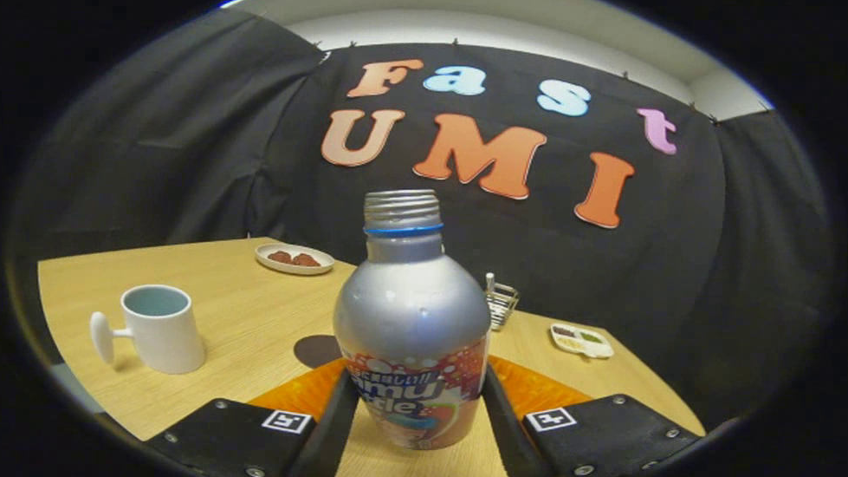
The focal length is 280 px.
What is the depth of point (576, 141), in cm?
69.0
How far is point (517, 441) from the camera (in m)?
0.069
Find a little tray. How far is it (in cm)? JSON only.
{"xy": [580, 341], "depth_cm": 60.5}
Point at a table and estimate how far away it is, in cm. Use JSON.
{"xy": [238, 310], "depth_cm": 40.1}
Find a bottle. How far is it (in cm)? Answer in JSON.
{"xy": [411, 327], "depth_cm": 9.2}
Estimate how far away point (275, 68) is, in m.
0.772
